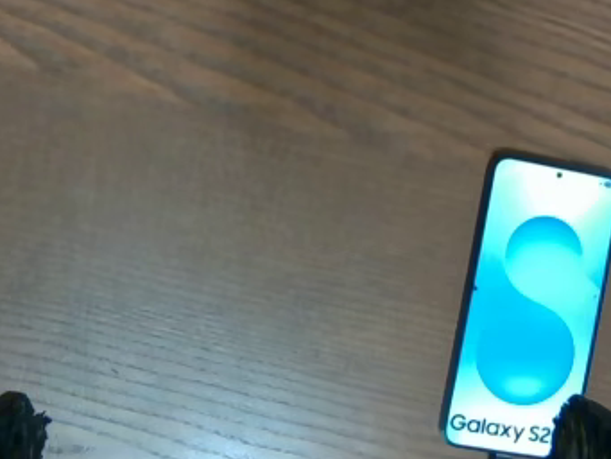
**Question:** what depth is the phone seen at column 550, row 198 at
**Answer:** Approximately 12.1 in.

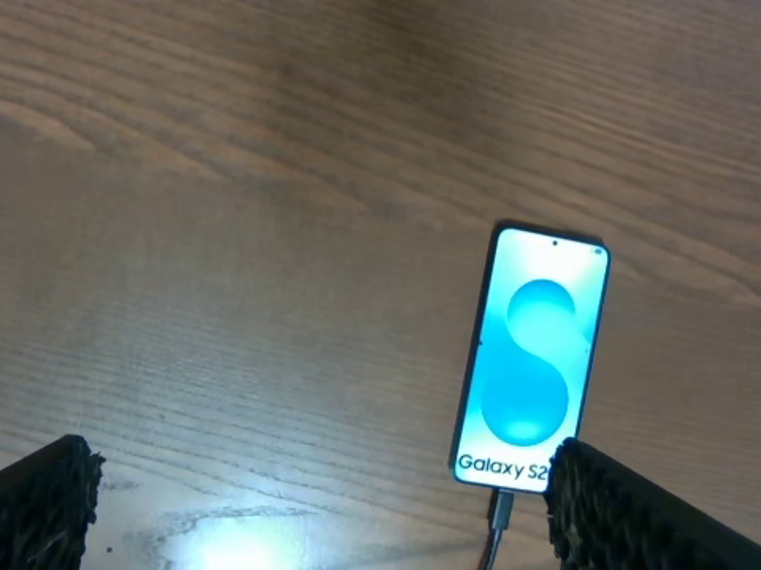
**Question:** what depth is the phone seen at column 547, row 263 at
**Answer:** Approximately 12.1 in.

